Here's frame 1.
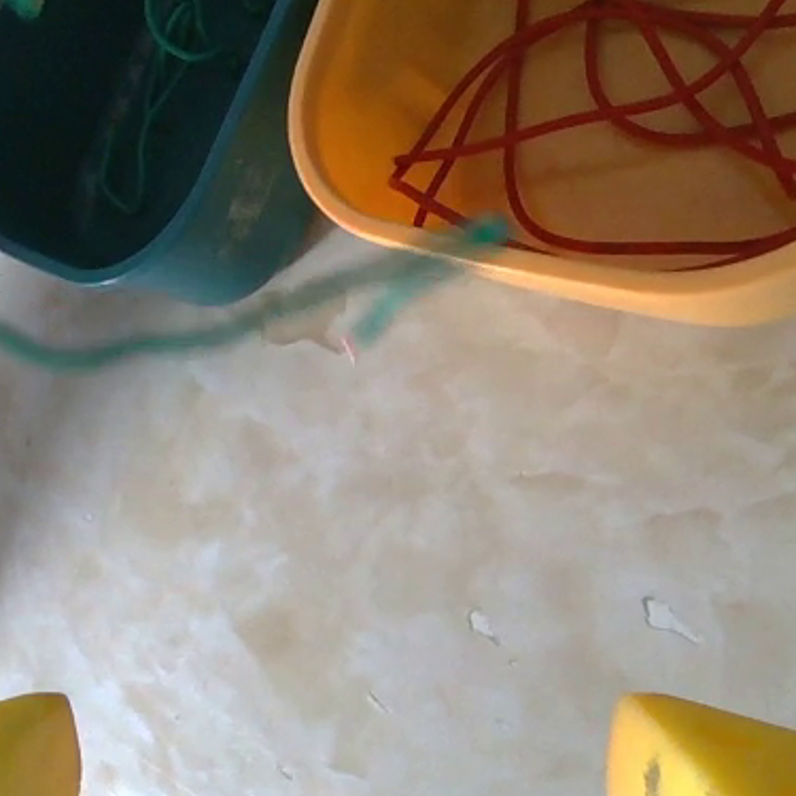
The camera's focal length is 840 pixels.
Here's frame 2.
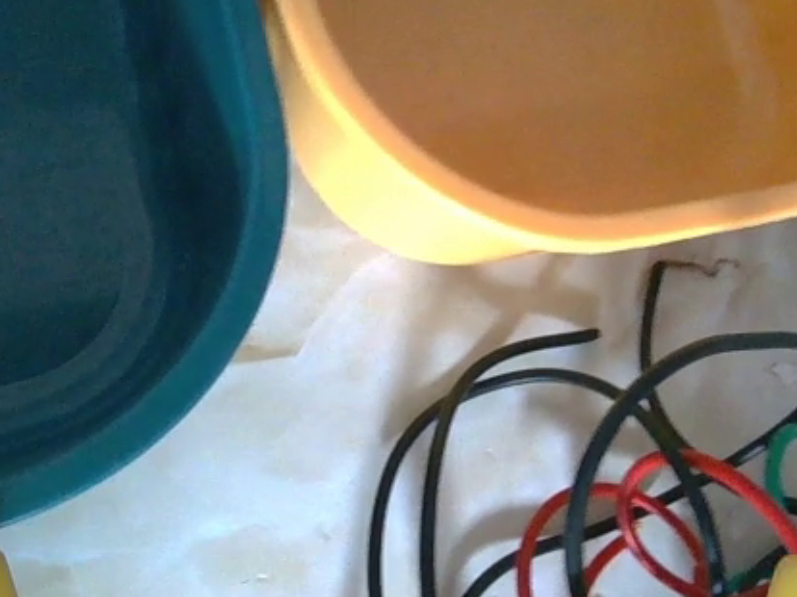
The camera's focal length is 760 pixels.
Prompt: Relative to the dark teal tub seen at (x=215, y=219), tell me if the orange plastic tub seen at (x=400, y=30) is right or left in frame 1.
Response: right

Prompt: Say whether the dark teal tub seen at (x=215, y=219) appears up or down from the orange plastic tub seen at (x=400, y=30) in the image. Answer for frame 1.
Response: down

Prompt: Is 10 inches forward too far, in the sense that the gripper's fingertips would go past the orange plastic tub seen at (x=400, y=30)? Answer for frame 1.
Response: yes

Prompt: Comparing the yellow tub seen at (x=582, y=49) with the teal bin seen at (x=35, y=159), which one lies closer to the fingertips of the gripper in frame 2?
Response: the teal bin

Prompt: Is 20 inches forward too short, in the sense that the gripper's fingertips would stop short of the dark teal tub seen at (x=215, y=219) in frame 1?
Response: no

